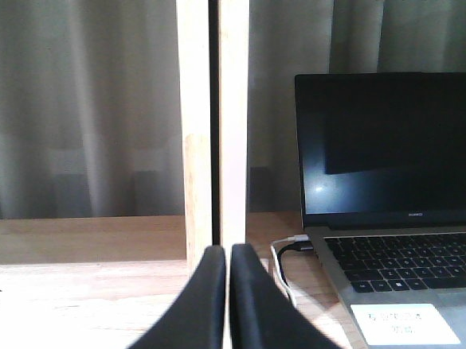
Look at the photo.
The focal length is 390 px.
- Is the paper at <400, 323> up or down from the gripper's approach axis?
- Move the gripper down.
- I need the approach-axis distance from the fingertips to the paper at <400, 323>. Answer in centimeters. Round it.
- The paper at <400, 323>: 17 centimeters.
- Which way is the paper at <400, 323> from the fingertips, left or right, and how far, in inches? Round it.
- About 6 inches to the right.
